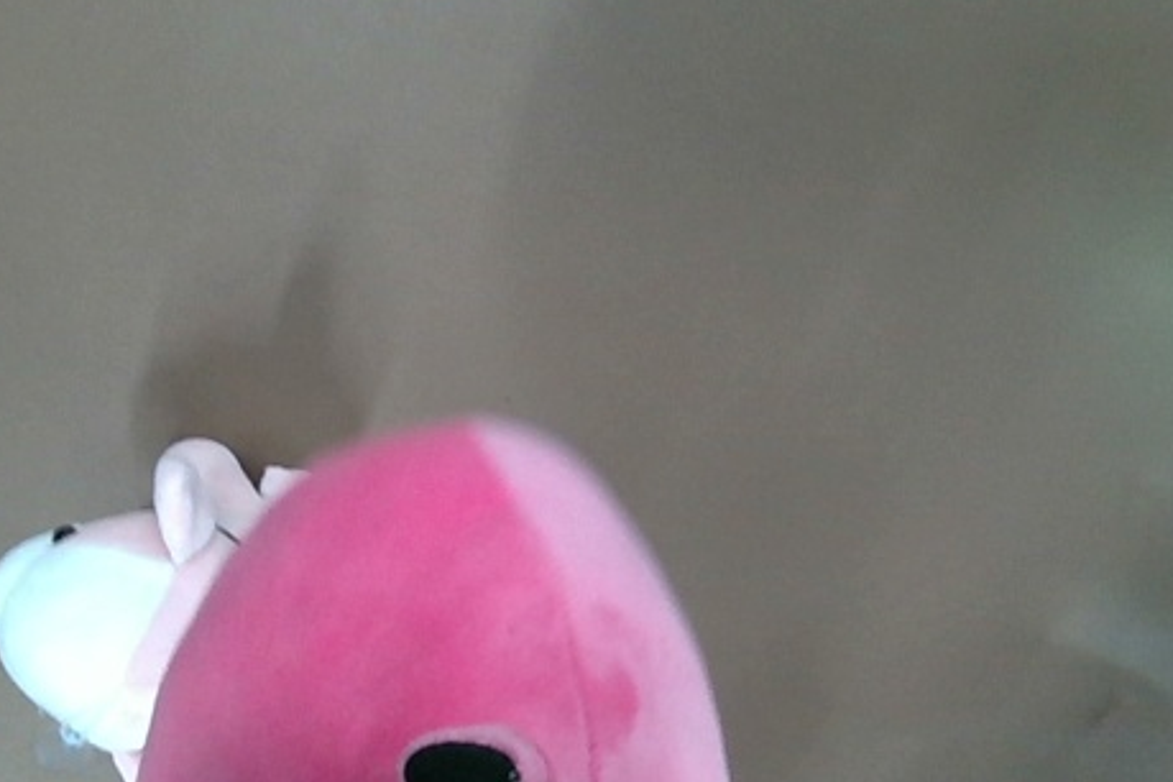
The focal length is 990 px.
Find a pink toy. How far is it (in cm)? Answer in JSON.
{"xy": [448, 586], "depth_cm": 18.3}
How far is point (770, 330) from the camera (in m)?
0.552
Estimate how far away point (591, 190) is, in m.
0.514
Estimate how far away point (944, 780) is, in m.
0.679
